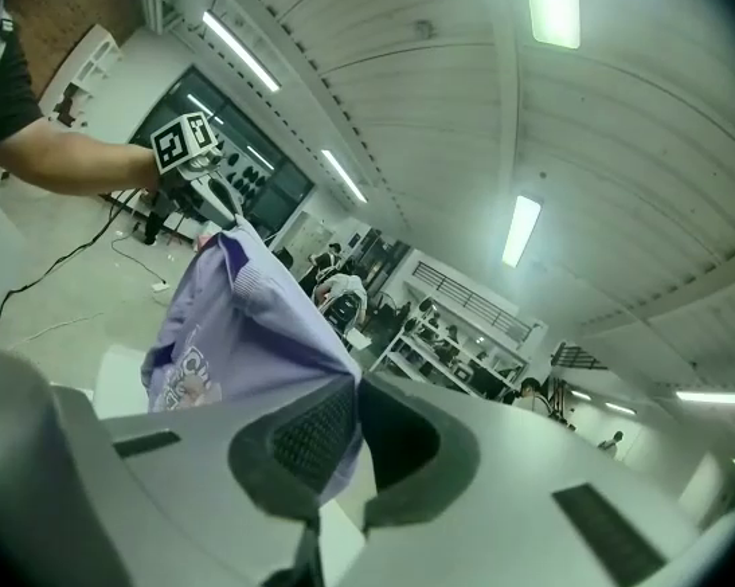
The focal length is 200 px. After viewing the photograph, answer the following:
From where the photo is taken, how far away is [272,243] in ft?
14.303

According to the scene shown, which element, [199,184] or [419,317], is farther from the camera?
[419,317]

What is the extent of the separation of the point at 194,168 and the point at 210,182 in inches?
1.53

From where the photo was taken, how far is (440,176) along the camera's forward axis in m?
2.069

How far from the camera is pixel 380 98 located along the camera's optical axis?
143.9 centimetres

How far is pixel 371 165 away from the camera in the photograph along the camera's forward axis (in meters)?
2.641

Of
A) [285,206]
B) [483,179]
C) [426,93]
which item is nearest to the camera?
[426,93]

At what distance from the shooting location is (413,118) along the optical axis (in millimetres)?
1491

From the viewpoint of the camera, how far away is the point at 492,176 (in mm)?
1581

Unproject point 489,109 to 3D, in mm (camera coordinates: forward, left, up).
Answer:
(997, -904, 1292)

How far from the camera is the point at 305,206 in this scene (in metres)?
4.264

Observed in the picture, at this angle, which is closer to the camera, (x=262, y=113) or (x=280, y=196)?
(x=262, y=113)

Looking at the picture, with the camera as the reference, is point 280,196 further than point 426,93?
Yes

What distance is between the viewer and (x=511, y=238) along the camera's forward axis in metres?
1.689

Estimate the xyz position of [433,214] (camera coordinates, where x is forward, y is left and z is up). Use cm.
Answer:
(297.1, -104.7, 123.2)

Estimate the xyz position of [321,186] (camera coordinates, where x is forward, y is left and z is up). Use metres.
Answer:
(4.281, 1.061, 2.510)

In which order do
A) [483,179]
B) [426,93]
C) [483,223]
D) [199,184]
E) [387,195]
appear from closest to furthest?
[199,184] → [426,93] → [483,179] → [483,223] → [387,195]

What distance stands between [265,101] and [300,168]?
171.0 cm

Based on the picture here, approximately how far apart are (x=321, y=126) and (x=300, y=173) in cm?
189.3

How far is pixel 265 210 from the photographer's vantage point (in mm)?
3935

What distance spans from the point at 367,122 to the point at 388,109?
43.5 cm

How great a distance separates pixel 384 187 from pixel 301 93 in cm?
185.8

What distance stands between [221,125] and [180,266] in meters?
2.653
